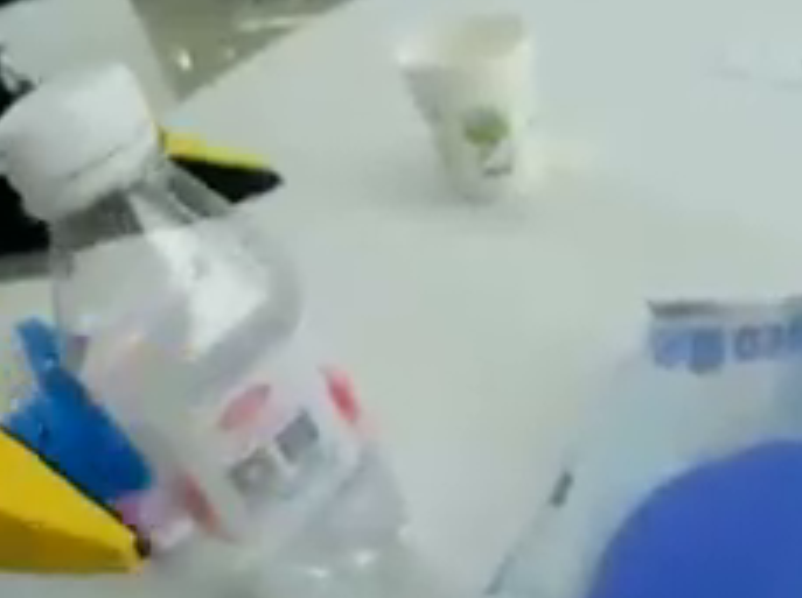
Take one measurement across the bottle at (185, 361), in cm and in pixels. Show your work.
Physical size ≈ 4.9 cm
Endpoints: (114, 415), (296, 279)
Size in the image = √((296 − 114)² + (415 − 279)²) = 227 px
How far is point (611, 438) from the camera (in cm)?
22.5
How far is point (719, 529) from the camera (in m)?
0.182
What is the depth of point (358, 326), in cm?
33.2
